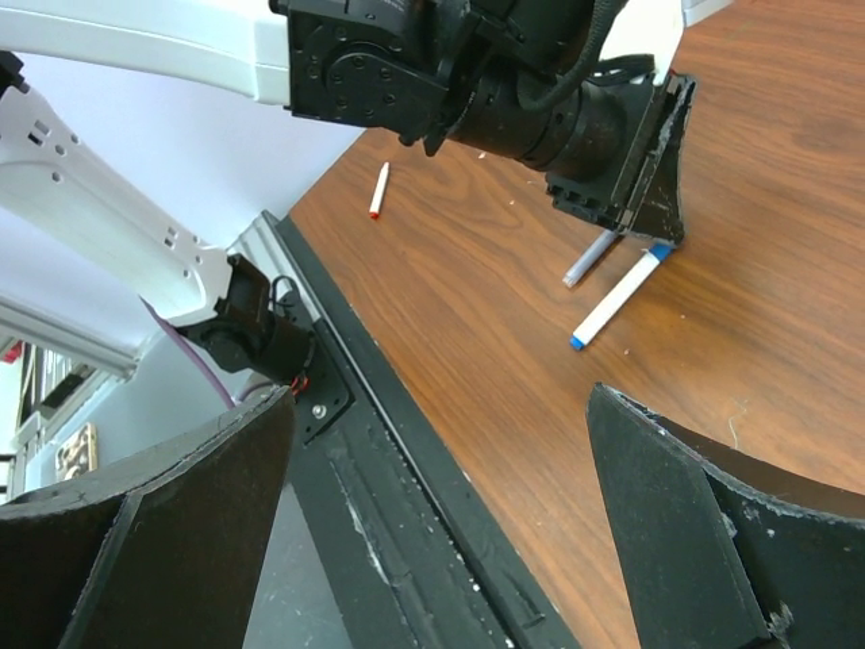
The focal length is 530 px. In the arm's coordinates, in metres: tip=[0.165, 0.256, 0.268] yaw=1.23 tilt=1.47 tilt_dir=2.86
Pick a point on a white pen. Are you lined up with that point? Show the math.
White pen: pixel (602, 314)
Spot straight below the gripper: (651, 548)
Gap right in the image ≈ 0.001 m
Gap up in the image ≈ 0.169 m
Image right, in the arm's axes = (cos(yaw), sin(yaw)) = (cos(1.23), sin(1.23)) = (0.334, 0.942)
Image up, in the arm's axes = (-sin(yaw), cos(yaw)) = (-0.942, 0.334)
Move = gap right × image right + gap up × image up = 0.001 × (0.334, 0.942) + 0.169 × (-0.942, 0.334) = (-0.159, 0.057) m
New position = tip + move = (0.165, 0.256) + (-0.159, 0.057) = (0.006, 0.313) m
Length of the move = √((-0.159)² + 0.057²) = 0.169 m
Lined up (within 0.02 m)? 0.169 ≥ 0.02, so no
